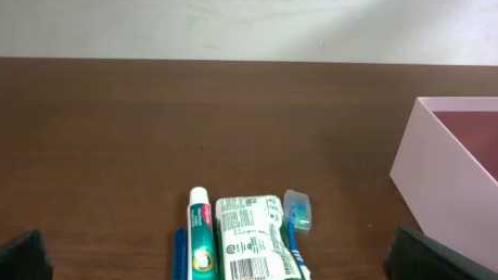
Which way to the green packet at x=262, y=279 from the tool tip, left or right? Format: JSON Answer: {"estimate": "right"}
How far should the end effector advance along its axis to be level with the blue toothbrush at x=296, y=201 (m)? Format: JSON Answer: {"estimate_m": 0.186}
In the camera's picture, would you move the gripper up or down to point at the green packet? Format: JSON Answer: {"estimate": "down"}
